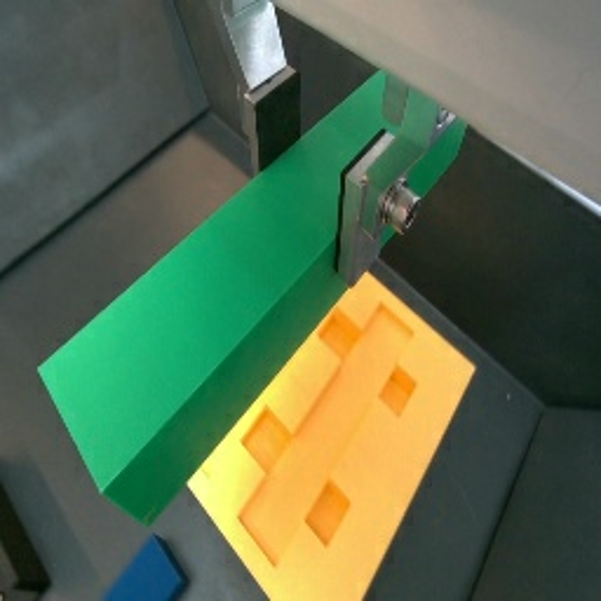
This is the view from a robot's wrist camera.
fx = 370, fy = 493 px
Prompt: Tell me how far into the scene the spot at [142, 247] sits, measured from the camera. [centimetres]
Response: 45.4

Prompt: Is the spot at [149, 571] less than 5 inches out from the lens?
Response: no

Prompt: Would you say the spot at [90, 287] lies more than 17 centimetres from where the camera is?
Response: yes

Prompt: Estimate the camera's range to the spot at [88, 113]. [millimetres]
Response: 471

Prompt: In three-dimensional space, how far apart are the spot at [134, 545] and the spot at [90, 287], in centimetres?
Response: 22.8

